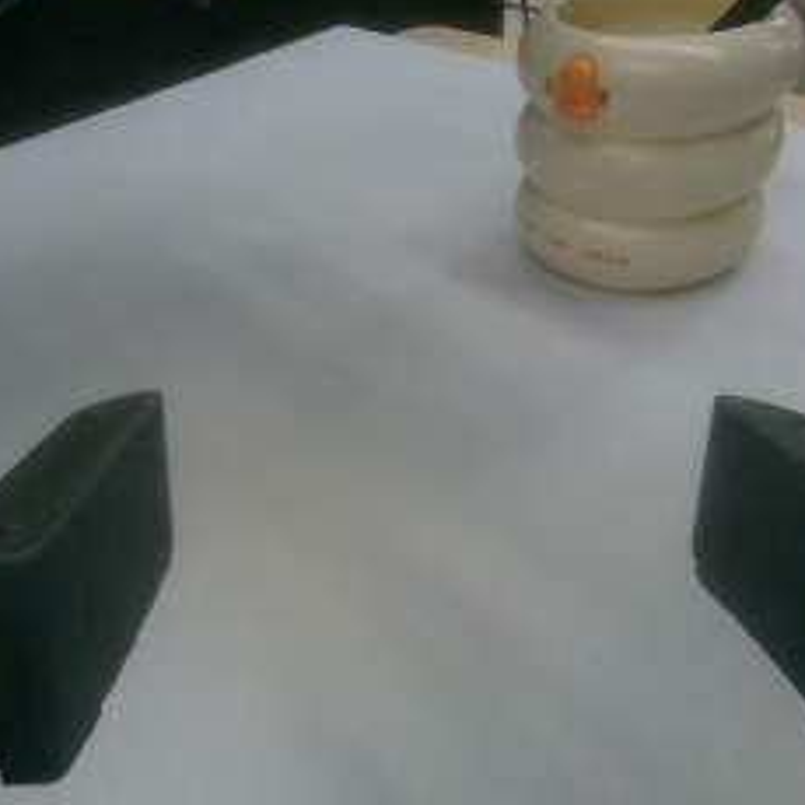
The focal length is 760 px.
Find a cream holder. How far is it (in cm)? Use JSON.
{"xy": [649, 124], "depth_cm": 26.2}
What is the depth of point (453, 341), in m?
0.301
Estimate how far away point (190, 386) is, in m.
0.296
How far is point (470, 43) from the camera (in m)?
0.654
